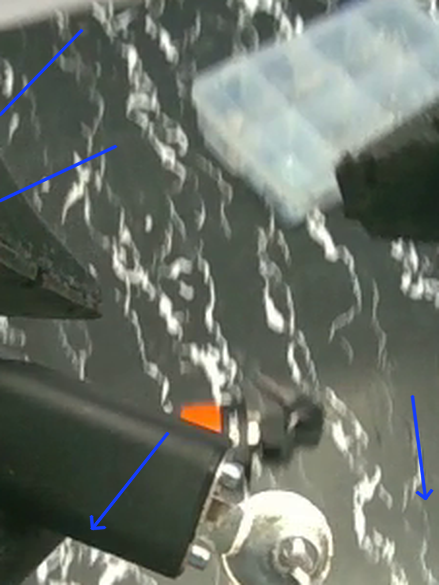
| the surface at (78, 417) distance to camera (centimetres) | 9.4 |
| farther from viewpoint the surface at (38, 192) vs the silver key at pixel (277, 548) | surface at (38, 192) |
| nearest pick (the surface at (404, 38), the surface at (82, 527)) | surface at (82, 527) |
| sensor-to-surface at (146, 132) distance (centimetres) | 69.1 |
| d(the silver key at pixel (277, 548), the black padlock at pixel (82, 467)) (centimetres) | 2.7 |
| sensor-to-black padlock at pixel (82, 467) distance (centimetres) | 9.3 |
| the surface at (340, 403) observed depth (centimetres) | 54.7 |
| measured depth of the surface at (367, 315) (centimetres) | 58.8 |
